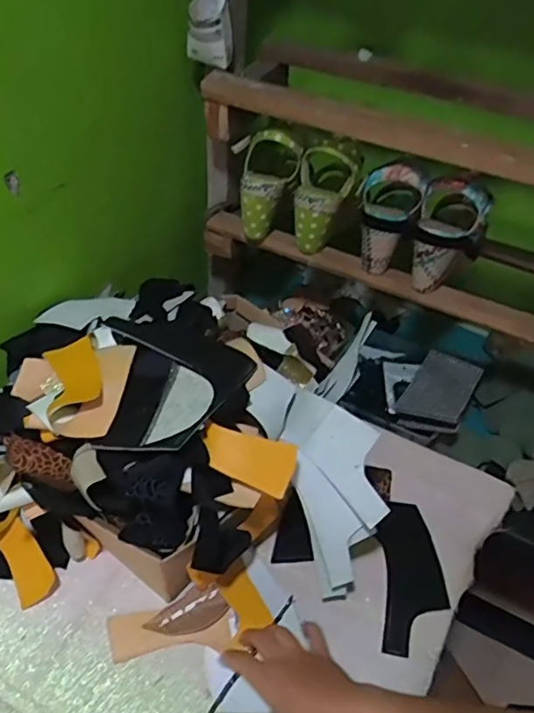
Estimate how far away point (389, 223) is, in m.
0.716
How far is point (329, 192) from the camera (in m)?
0.747
